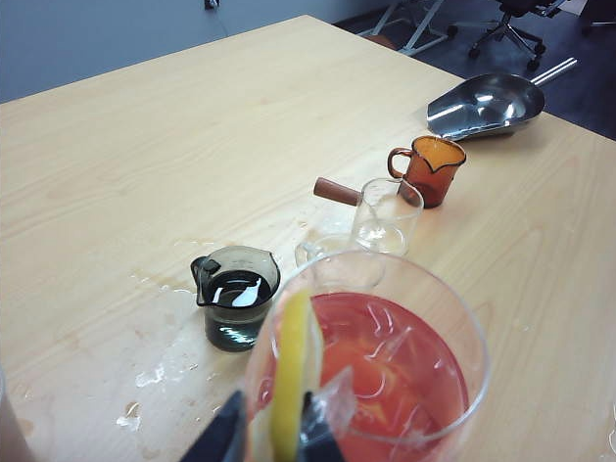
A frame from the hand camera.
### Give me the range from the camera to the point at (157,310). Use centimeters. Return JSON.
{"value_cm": 36.0}

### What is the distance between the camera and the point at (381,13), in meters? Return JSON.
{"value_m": 3.375}

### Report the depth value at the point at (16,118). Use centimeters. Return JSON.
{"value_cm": 52.7}

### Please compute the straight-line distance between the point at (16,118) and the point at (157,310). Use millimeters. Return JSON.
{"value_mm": 338}

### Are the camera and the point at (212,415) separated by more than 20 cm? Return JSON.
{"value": true}

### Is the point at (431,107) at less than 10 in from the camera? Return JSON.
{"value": false}

